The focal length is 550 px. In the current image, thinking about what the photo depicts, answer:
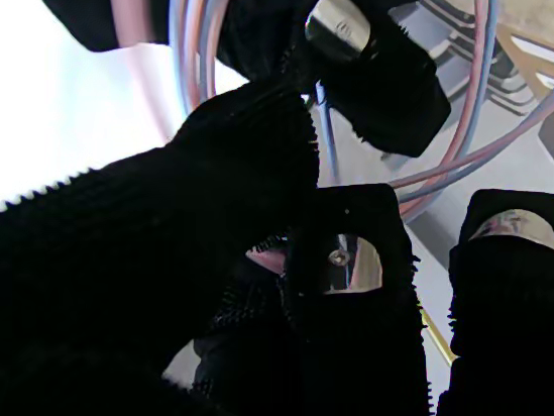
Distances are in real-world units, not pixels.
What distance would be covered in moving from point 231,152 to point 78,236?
0.094 ft

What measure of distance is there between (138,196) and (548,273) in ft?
0.21

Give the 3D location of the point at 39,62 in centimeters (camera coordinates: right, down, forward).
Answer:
(-58.4, -37.3, 151.0)

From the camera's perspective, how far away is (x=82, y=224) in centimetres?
6.3

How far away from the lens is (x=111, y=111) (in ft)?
5.44

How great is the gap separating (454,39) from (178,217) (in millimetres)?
887

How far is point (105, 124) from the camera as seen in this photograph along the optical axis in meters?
1.67

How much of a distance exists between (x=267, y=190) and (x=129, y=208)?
24 millimetres

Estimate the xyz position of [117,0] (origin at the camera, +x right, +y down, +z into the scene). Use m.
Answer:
(-0.037, -0.049, 0.136)

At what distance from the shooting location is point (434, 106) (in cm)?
14.6

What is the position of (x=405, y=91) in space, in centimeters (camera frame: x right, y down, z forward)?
(3.4, -3.1, 14.1)

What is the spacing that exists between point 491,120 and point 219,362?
2.334 ft

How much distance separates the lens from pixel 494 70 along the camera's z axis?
2.552 ft

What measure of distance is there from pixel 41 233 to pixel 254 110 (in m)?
0.04

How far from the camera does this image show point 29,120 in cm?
157.9

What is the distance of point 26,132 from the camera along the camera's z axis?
5.224 feet

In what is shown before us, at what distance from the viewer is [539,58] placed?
2.312ft

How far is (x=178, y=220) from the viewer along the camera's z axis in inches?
2.71
